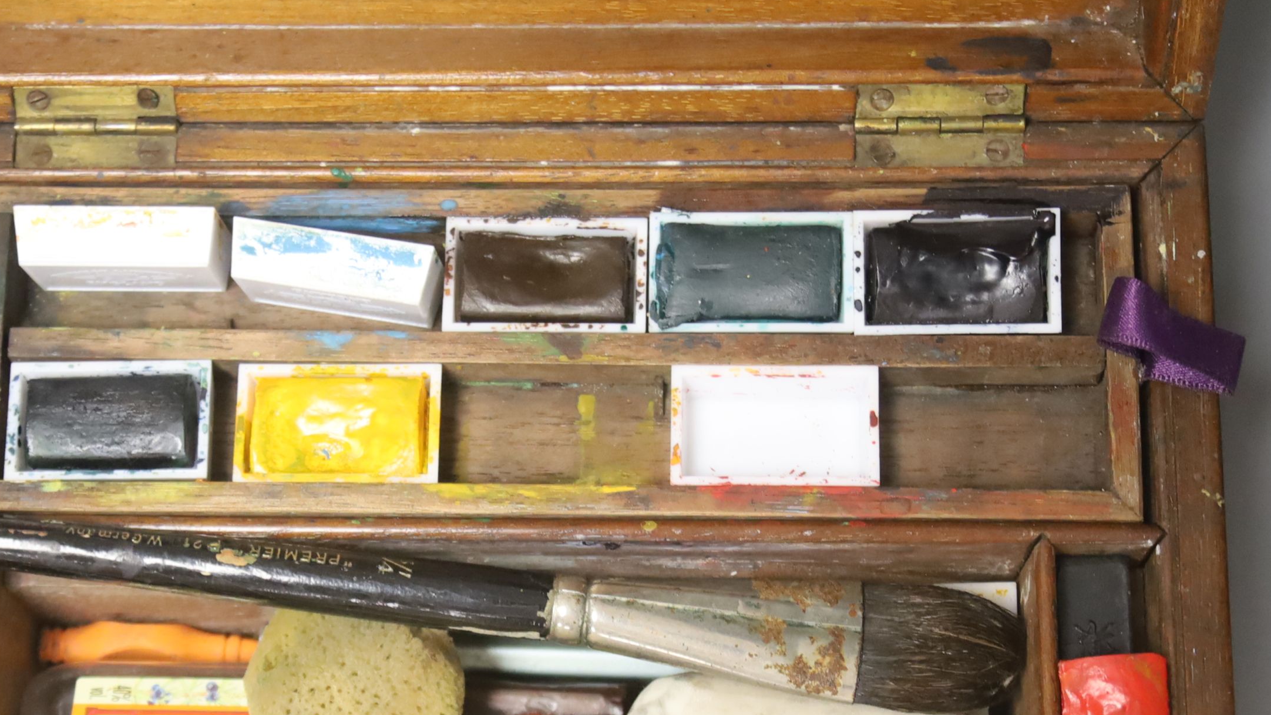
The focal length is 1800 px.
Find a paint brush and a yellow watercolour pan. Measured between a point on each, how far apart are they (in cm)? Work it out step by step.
Paint brush: pixel (498, 602), depth ≈ 26.1 cm
Yellow watercolour pan: pixel (338, 423), depth ≈ 27.1 cm
Offset across the image ≈ 3.6 cm
Depth offset = 27.1 - 26.1 = 1.0 cm
Straight-line distance = √(offset across the image² + depth offset²) = √(3.6² + 1.0²) = 3.7 cm
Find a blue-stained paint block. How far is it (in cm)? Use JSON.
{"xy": [336, 271], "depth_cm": 27.1}
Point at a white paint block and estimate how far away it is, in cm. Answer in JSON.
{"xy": [121, 248], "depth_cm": 27.2}
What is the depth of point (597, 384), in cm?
27.8
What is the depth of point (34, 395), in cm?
27.3
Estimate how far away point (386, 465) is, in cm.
26.9
